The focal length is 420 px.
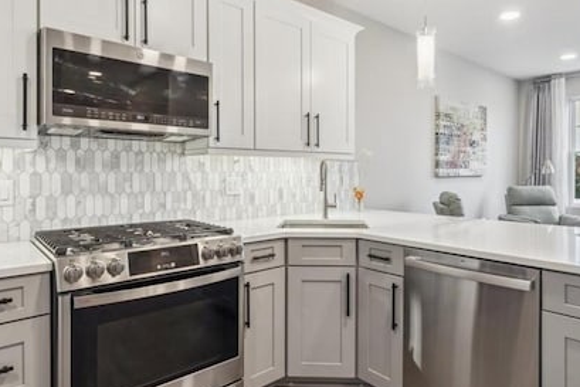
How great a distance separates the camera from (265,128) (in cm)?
257

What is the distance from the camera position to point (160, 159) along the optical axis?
249cm

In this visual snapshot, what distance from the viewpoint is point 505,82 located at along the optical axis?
592 centimetres

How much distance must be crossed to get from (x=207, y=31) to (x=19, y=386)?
1784 mm

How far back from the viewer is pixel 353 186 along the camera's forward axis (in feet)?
11.8

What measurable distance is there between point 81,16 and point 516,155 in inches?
245

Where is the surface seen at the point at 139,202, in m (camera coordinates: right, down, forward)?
(-0.83, 0.04, 2.41)

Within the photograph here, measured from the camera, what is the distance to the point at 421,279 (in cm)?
199

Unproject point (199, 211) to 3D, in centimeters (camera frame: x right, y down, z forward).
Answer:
(-55, 11, 265)

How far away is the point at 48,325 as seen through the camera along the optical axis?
63.4 inches

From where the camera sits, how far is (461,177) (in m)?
5.05

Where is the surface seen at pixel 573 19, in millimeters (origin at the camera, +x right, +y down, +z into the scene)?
(2670, -1639, 3624)

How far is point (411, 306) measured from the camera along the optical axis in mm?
2046

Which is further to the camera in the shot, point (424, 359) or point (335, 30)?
point (335, 30)

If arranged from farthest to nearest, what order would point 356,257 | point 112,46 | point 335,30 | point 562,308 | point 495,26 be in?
point 495,26, point 335,30, point 356,257, point 112,46, point 562,308

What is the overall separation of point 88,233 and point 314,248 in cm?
113

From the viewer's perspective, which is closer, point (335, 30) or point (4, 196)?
point (4, 196)

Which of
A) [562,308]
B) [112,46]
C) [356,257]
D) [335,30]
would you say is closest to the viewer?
[562,308]

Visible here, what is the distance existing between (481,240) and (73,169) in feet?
6.72

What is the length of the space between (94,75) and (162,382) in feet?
4.45

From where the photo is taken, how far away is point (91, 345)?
1656 millimetres

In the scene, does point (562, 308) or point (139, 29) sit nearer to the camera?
point (562, 308)

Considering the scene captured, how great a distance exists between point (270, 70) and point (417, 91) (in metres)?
2.30
